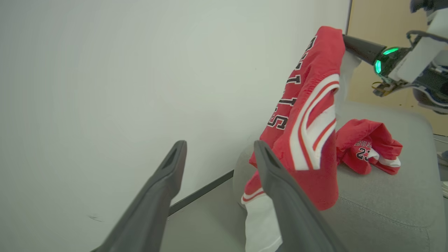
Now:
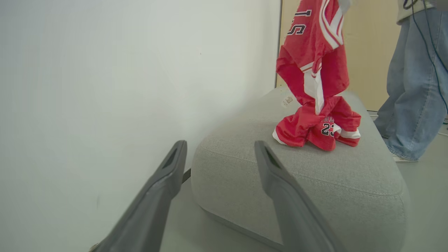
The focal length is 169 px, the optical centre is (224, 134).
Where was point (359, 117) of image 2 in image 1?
[400, 146]
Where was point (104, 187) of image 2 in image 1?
hidden
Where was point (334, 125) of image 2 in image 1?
[370, 151]
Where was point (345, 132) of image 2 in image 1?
[383, 159]
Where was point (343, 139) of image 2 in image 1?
[382, 166]
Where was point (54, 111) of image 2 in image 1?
[148, 113]
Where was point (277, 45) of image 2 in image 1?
hidden
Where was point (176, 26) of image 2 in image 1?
[238, 49]
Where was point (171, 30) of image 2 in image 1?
[233, 53]
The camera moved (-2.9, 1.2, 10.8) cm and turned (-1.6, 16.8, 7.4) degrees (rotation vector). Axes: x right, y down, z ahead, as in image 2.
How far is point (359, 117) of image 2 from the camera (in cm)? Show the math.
In image 1: (400, 146)
Lens distortion: too large to triangulate
Depth ≈ 41.8 cm
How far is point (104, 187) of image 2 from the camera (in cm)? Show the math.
In image 1: hidden, so can't triangulate
Depth ≈ 55.2 cm
